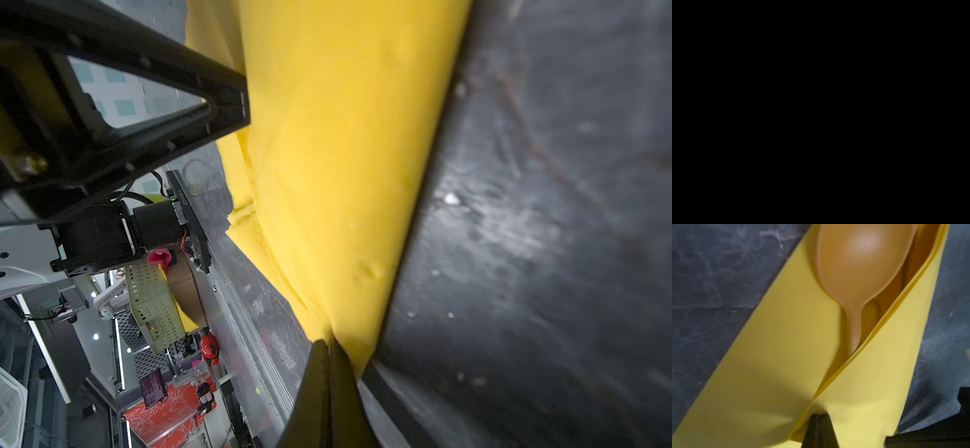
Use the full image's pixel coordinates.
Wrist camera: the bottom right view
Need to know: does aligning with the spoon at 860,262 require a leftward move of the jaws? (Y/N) N.
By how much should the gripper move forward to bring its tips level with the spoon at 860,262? 7 mm ahead.
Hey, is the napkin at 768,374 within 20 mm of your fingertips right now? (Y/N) N.
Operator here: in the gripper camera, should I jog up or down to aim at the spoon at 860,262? Up from the camera's view.
